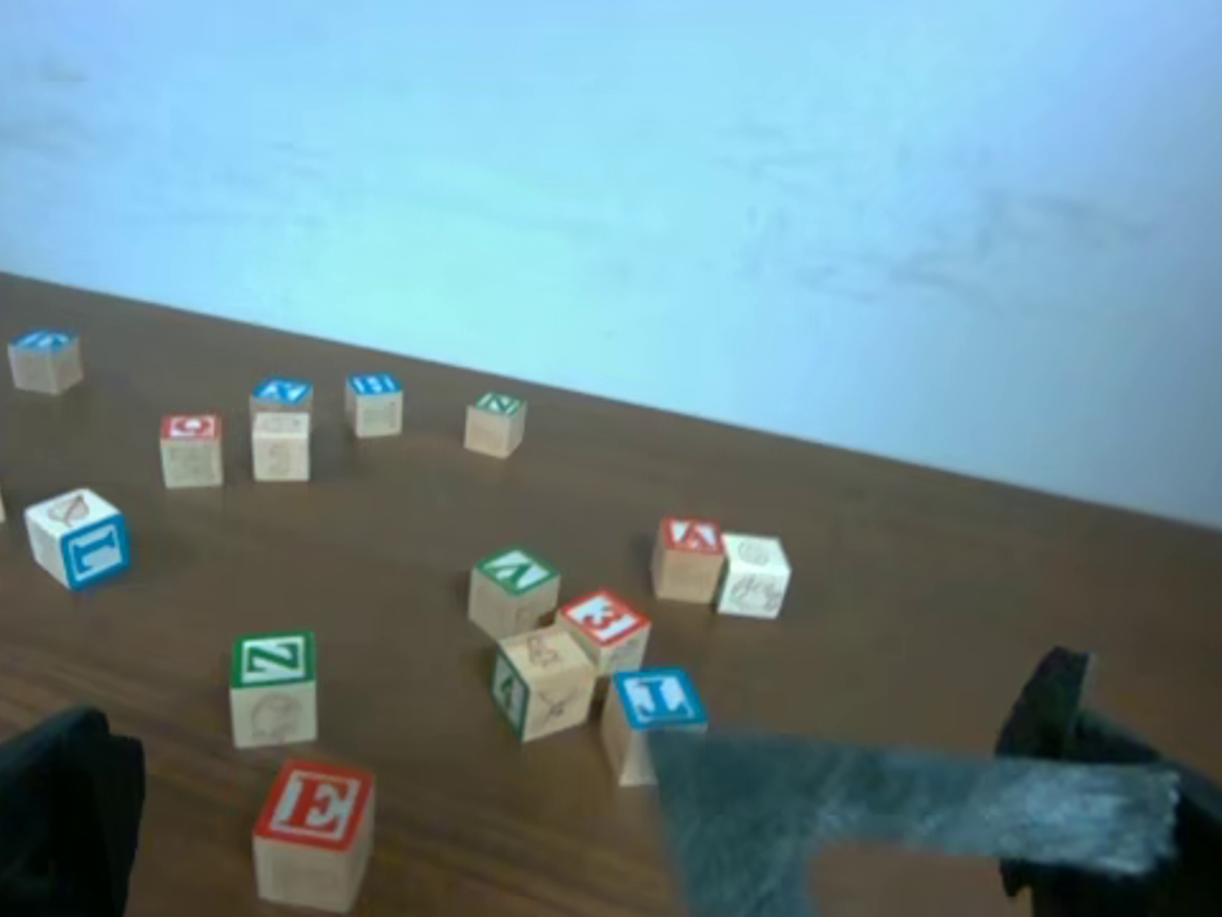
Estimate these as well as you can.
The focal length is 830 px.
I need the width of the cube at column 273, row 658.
Probably around 3.0 centimeters.

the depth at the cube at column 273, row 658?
I'd say 31.4 centimeters.

